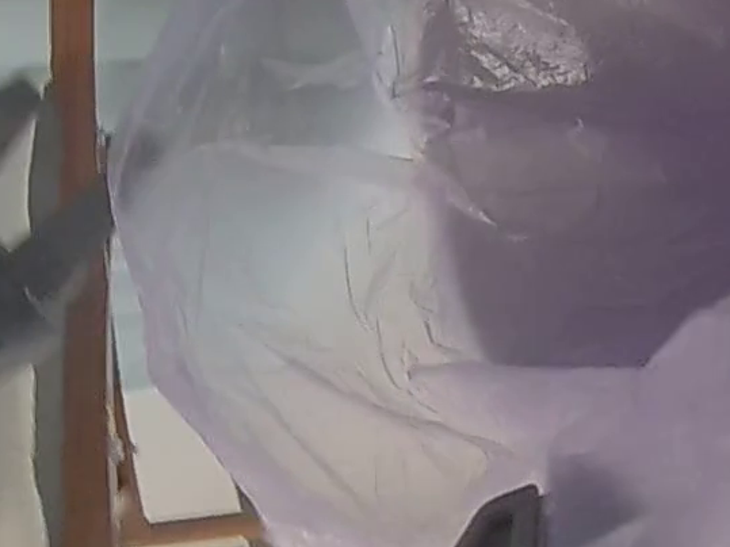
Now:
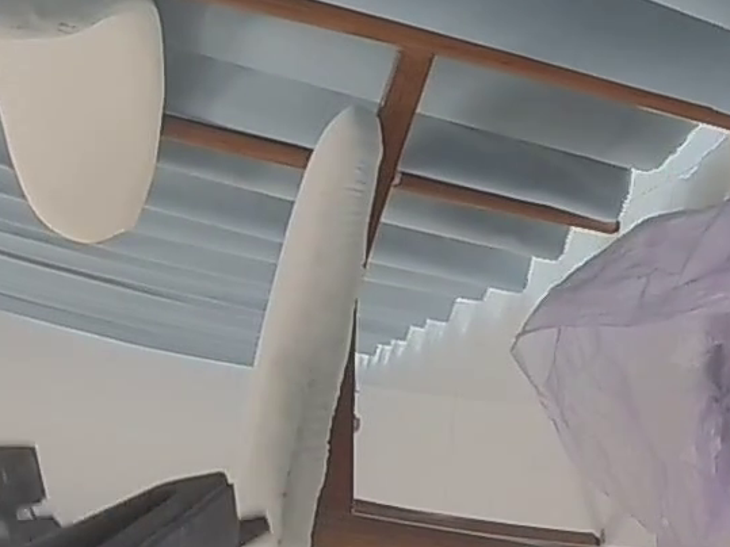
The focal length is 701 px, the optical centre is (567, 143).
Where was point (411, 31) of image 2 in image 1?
out of view
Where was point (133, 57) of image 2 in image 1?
out of view
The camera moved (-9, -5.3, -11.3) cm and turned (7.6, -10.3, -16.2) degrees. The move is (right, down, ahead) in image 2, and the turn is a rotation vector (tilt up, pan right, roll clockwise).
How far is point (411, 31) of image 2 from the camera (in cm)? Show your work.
Match in image 1: out of view, so can't triangulate
Depth by eye ≈ 55.6 cm
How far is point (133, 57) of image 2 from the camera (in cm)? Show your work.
Match in image 1: out of view, so can't triangulate
Depth by eye ≈ 59.6 cm
